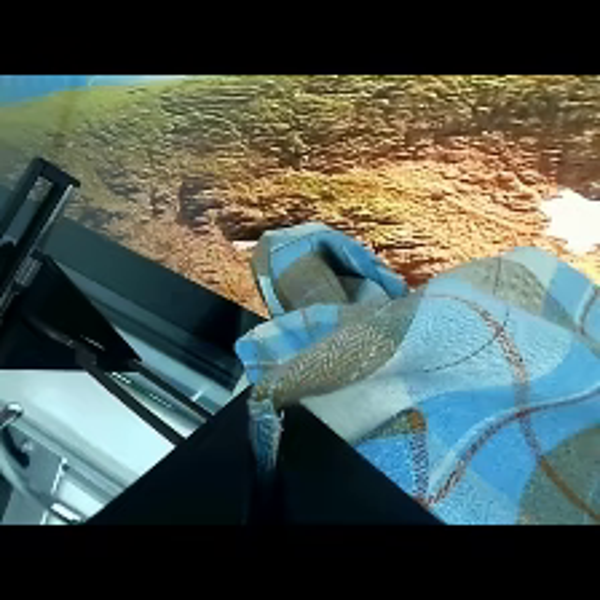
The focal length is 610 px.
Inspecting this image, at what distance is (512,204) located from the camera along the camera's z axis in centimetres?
38.8

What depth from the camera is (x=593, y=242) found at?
37.3 centimetres

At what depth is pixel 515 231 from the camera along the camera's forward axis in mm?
388

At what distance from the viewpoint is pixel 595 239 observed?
0.372m

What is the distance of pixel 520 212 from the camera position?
387 millimetres

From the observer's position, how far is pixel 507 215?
389 mm

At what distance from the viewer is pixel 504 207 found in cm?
39.0

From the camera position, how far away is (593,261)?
1.226ft

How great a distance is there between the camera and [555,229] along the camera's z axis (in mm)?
381
